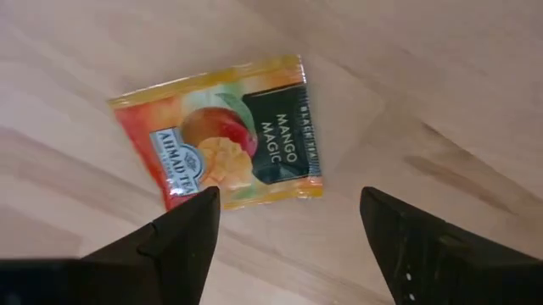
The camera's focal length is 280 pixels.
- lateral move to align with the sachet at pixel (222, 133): 3.0 centimetres left
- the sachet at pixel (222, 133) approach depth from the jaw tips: 0.9 centimetres
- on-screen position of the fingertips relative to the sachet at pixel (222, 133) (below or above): below
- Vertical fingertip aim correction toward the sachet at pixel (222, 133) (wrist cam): up
